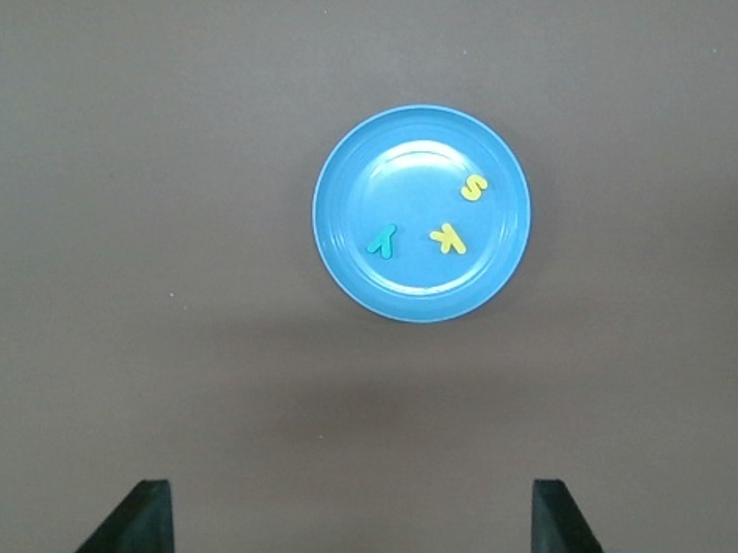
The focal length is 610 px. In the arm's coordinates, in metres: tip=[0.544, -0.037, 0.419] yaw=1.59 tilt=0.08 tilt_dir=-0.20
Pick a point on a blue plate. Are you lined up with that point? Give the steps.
Blue plate: at (421, 196)
Going straight down, the gripper lands at: (389, 255)
Error right in the picture ≈ 0.030 m
Error up in the picture ≈ 0.055 m
Picture right, in the arm's axes = (cos(yaw), sin(yaw)) = (cos(1.59), sin(1.59)) = (-0.019, 1.000)
Picture up, in the arm's axes = (-sin(yaw), cos(yaw)) = (-1.000, -0.019)
Move = error right × picture right + error up × picture up = 0.030 × (-0.019, 1.000) + 0.055 × (-1.000, -0.019) = (-0.056, 0.029) m
Target = tip + move = (0.544, -0.037) + (-0.056, 0.029) = (0.488, -0.008) m
Length of the move = √((-0.056)² + 0.029²) = 0.063 m
Lined up (within 0.02 m)? 0.063 ≥ 0.02, so no
